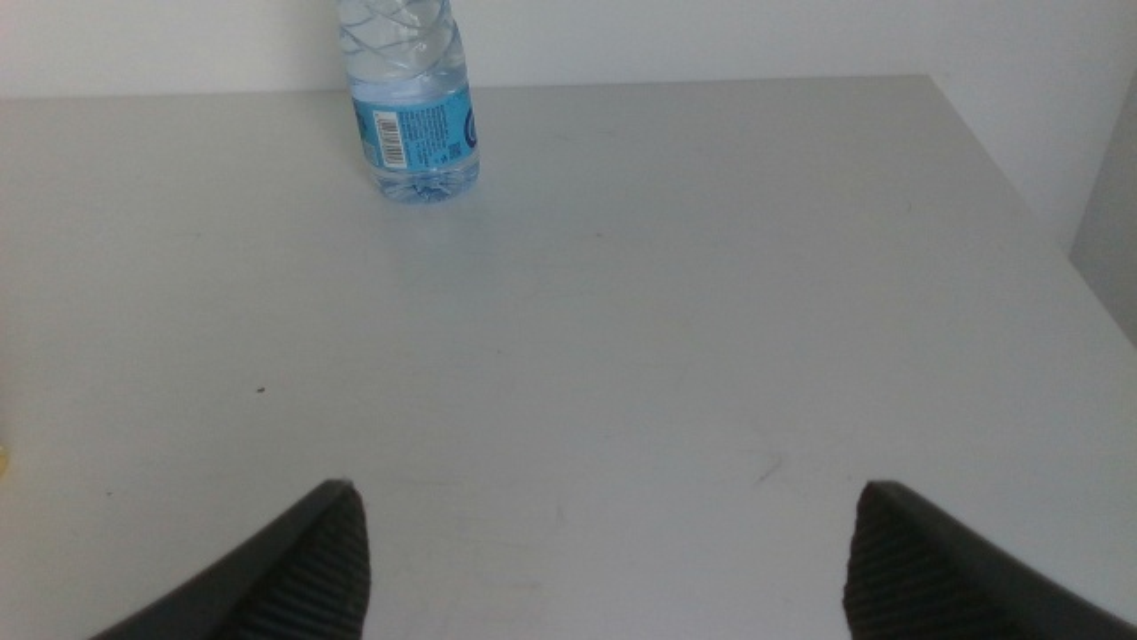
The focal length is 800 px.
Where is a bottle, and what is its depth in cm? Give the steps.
Location: (400, 41)
Edge pixels: (356, 107), (468, 84)
Apparent size = sqrt((468 - 356)**2 + (107 - 84)**2) = 114 px
Real size ~ 6.2 cm
Depth = focal length * real size / apparent size = 800 * 6.2 / 114 = 43.5 cm
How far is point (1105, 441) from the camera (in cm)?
30.3
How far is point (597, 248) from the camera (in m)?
0.425
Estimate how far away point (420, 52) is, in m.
0.419
